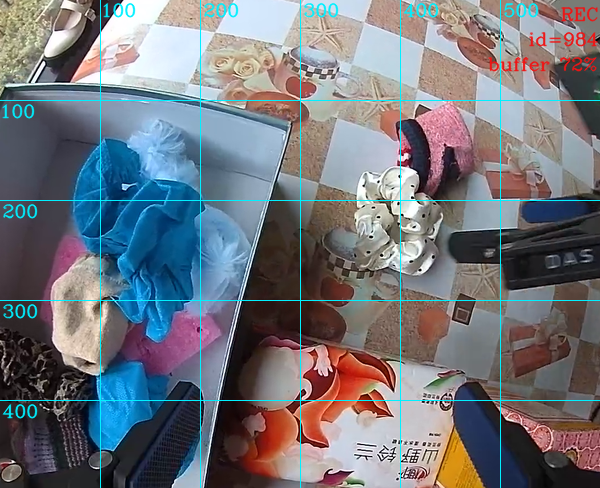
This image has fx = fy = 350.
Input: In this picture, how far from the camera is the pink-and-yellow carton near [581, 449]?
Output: 12 centimetres
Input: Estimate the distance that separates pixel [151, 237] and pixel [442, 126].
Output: 23 centimetres
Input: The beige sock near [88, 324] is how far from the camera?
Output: 18 centimetres
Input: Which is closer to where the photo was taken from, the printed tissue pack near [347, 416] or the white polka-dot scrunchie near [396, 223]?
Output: the printed tissue pack
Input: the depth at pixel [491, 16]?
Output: 33 centimetres
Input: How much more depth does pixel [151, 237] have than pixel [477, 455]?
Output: 8 centimetres
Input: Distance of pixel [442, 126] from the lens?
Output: 26 centimetres
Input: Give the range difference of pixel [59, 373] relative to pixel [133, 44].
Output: -7 centimetres
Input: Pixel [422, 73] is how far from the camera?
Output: 30 centimetres
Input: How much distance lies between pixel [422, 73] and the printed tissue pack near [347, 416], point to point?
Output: 31 centimetres
